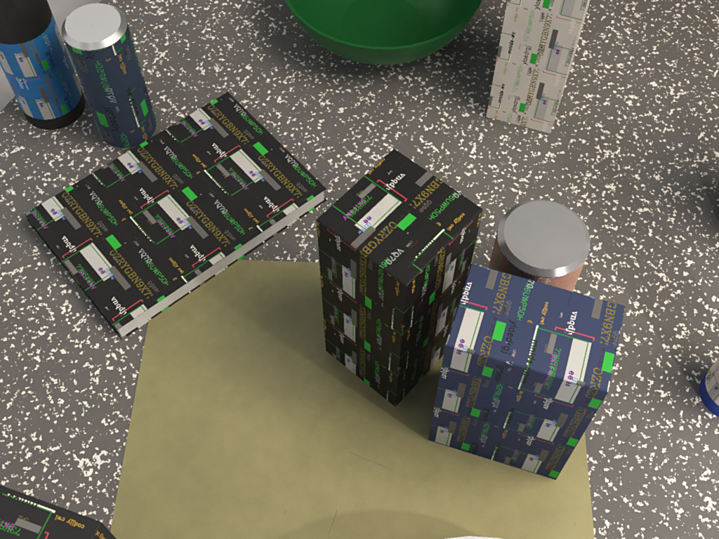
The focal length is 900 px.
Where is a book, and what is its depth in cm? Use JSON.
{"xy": [175, 212], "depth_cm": 77.5}
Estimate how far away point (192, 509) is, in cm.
66.0
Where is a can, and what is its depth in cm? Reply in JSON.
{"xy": [109, 74], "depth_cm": 74.7}
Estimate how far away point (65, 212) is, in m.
0.775
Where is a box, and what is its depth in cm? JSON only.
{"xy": [524, 370], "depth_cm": 54.1}
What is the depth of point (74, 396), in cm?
70.7
